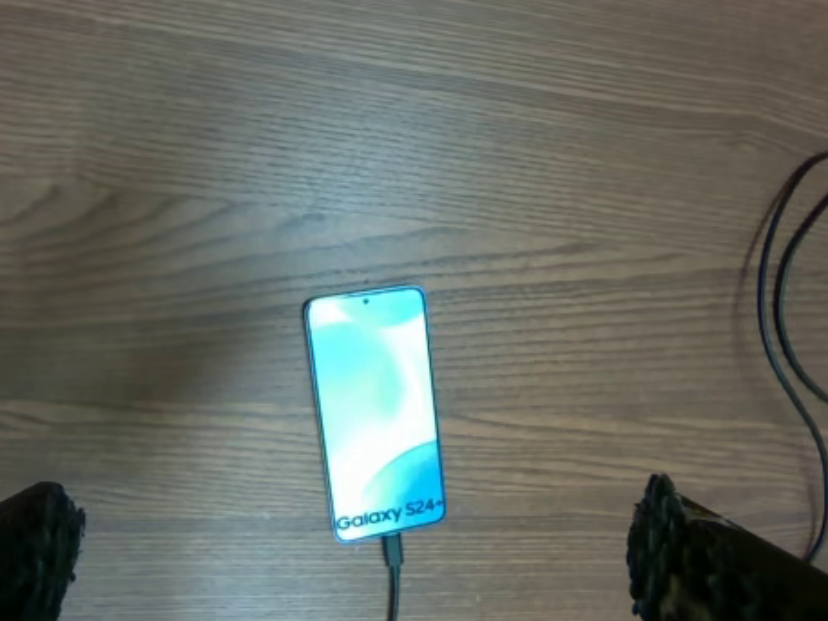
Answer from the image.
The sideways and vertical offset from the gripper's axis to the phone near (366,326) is 0.4 centimetres to the right and 9.7 centimetres down.
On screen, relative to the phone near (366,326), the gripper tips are lower.
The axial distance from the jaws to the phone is 24.9 centimetres.
